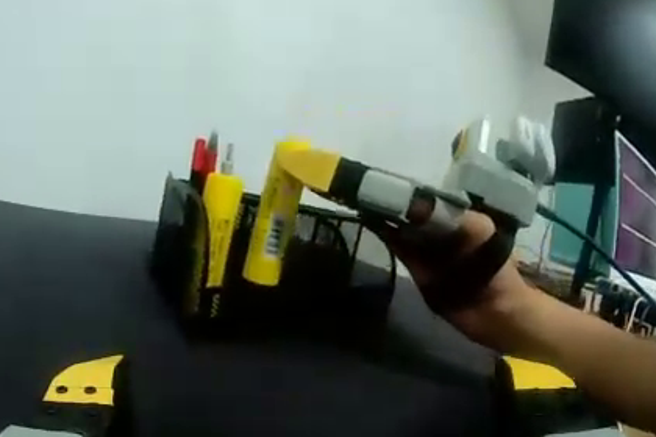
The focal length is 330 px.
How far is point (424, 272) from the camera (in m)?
0.237
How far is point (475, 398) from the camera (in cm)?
20.2
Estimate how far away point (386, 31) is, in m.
0.861
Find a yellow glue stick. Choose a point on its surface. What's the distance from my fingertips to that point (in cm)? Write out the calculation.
Where the fingertips would meet: pixel (311, 345), depth ≈ 12.4 cm
Yellow glue stick: pixel (269, 228), depth ≈ 24.4 cm
Ahead = object depth - fingertip depth = 24.4 - 12.4 = 12.0 cm
Right of the fingertips ≈ -3.3 cm
Down from the fingertips ≈ -4.2 cm
Straight-line distance = sqrt(ahead^2 + right^2 + down^2) = sqrt(12.0^2 + (-3.3)^2 + (-4.2)^2) = 13.1 cm
